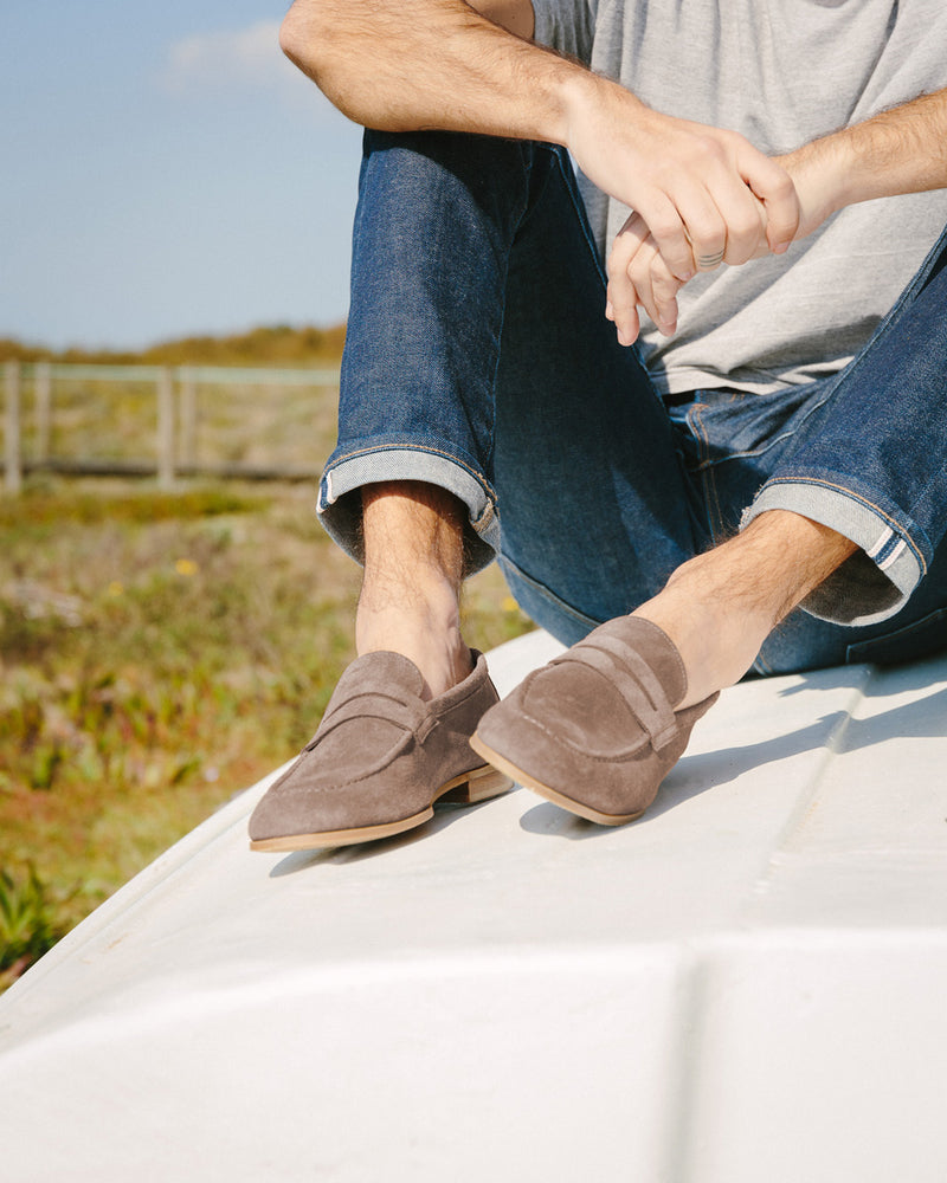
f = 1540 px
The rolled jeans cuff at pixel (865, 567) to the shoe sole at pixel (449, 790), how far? The segment joining the rolled jeans cuff at pixel (865, 567) and the shoe sole at pixel (449, 790) has a length of 14.7 inches.
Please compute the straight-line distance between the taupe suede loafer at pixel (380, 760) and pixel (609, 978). As the crow flies, the taupe suede loafer at pixel (380, 760) to pixel (609, 978) is 10.3 inches.
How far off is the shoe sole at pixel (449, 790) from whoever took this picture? The image puts the shoe sole at pixel (449, 790) at a depth of 46.7 inches.
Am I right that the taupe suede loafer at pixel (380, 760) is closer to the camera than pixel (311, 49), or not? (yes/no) yes
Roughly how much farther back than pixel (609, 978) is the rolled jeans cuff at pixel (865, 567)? Subtracting the depth of pixel (609, 978) from that of the rolled jeans cuff at pixel (865, 567) gives 12.2 inches.
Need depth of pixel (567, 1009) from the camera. In camera coordinates, pixel (567, 1009) has a depth of 35.6 inches.
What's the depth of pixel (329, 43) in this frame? Pixel (329, 43) appears at a camera distance of 53.7 inches.
